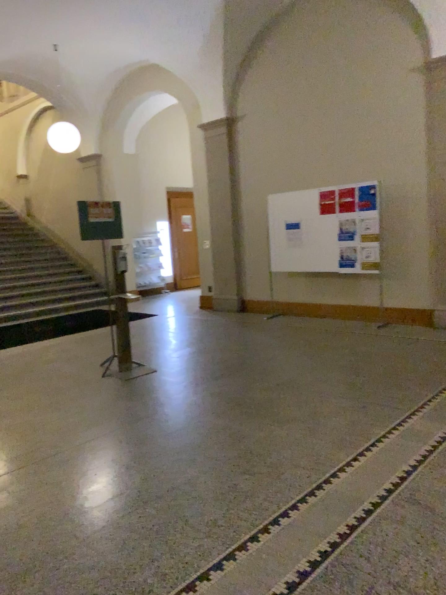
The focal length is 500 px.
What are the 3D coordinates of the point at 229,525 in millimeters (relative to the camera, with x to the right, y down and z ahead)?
(38, 1113, 2357)

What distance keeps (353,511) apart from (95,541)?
48.5 inches

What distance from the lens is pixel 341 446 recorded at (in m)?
3.11

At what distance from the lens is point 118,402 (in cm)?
424

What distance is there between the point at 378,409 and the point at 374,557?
1.69m

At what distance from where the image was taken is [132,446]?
3320mm

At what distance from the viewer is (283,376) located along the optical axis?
466cm

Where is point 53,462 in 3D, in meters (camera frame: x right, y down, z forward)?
(-1.07, 1.09, 3.16)

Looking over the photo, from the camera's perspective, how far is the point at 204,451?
10.5 ft

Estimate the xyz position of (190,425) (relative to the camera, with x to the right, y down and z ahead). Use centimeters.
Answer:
(-23, 98, 363)

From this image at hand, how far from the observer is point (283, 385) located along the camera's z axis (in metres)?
4.39

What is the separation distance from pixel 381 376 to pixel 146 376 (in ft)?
7.30

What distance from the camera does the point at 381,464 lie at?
279 cm

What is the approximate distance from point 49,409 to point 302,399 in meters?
2.12

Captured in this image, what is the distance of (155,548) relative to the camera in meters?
2.22

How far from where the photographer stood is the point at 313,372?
473cm

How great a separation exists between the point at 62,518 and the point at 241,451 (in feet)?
3.74
